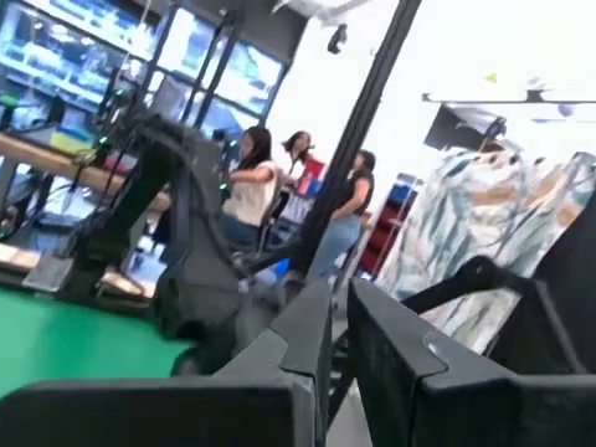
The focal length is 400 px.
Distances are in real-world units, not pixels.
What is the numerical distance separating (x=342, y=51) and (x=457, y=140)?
5.788ft

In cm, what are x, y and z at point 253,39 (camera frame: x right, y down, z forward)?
(-45.8, -192.1, 419.4)

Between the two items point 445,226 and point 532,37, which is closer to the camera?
point 445,226

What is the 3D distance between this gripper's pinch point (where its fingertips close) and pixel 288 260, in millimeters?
702

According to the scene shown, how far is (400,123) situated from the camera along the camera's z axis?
468.4cm

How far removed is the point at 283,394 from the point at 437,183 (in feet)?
9.864

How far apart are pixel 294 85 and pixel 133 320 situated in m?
3.909

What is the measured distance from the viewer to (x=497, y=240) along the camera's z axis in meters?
2.081

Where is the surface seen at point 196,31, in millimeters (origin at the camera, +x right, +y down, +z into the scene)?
(-951, -1805, 3788)

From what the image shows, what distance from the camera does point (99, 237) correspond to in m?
0.656

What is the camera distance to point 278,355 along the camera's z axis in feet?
0.213

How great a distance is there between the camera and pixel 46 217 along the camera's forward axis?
2438mm

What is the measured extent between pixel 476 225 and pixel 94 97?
3353 mm

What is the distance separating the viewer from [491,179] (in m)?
2.347

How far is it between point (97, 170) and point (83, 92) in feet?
7.880

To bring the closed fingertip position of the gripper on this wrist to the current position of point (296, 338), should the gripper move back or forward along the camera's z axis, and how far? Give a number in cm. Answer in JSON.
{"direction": "back", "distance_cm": 3.8}

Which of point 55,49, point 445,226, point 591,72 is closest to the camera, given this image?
point 445,226

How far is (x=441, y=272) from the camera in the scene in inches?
93.89

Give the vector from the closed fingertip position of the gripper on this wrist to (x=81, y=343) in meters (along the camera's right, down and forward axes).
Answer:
(-0.320, 0.151, 0.462)

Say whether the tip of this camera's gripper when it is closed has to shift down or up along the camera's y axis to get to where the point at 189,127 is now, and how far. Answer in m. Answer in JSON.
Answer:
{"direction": "up", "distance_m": 0.131}

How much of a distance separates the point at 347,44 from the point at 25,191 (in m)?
3.299

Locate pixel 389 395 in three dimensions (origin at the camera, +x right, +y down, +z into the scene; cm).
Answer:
(1.6, 3.1, 7.1)

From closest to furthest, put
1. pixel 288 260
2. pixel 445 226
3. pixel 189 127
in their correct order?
pixel 189 127 → pixel 288 260 → pixel 445 226

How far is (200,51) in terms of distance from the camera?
384.0 cm

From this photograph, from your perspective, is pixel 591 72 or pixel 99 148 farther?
pixel 591 72

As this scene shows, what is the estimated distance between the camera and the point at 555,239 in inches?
69.04

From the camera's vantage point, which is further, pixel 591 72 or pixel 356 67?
pixel 356 67
